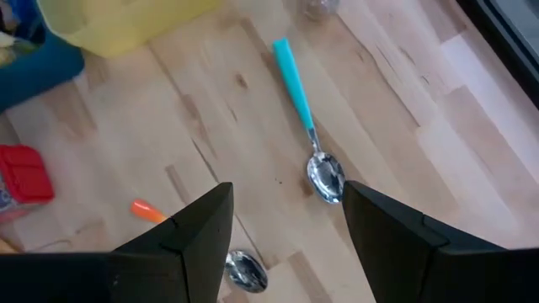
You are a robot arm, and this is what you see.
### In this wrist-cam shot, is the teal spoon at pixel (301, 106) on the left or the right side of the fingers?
right

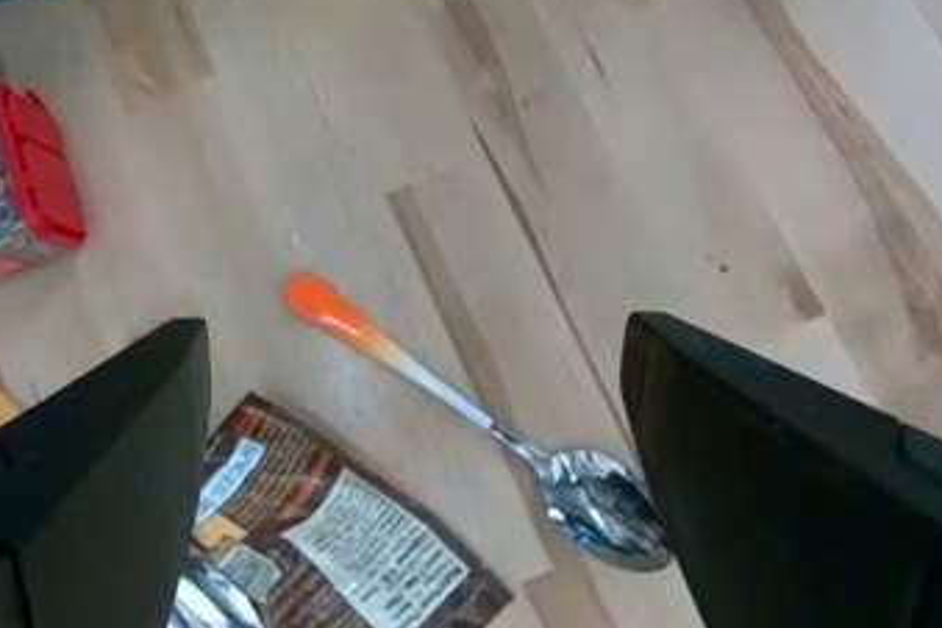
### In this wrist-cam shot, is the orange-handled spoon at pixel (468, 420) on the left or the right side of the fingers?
right

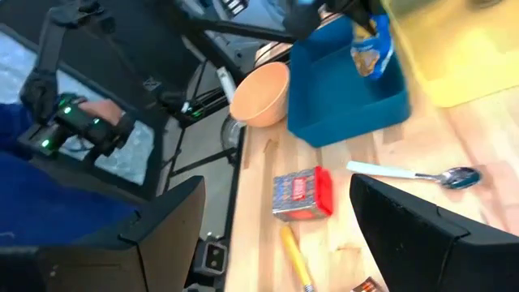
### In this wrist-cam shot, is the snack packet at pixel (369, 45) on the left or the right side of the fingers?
right

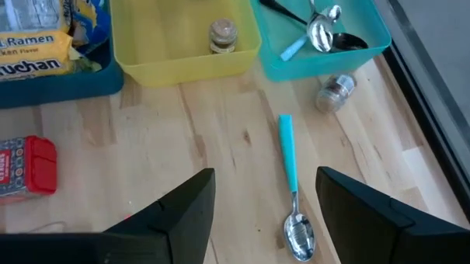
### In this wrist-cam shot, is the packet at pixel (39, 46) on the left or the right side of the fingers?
left

